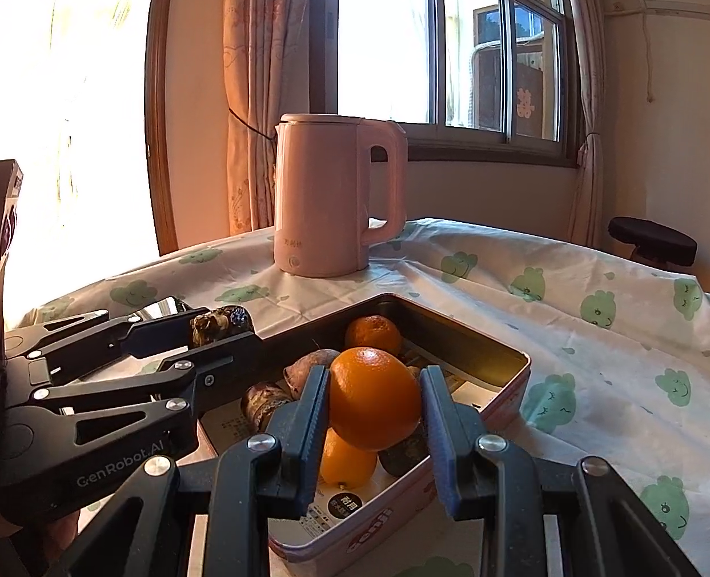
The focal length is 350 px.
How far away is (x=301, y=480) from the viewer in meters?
0.072

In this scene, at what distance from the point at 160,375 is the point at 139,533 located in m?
0.078

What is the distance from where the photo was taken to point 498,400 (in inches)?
7.23

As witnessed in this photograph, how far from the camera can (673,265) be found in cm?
140.5

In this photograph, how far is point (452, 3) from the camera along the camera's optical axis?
1230mm

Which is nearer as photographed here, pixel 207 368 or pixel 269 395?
pixel 207 368

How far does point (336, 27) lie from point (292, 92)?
1.127 ft

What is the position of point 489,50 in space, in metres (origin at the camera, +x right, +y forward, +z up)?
(0.698, 1.444, 1.263)

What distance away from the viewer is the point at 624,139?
1742 millimetres

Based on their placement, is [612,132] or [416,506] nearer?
[416,506]

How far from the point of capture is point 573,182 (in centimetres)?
192.0

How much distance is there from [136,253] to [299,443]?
3.878ft

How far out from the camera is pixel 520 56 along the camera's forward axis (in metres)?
1.539

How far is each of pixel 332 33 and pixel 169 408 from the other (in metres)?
1.311

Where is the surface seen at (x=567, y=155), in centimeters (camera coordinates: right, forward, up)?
(137.9, 186.6, 87.0)

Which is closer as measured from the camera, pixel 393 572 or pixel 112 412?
pixel 112 412

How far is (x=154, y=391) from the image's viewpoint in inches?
4.30

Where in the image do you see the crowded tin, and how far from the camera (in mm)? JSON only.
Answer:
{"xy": [505, 354], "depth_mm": 236}

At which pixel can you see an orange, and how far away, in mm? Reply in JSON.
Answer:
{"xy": [374, 396], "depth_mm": 108}
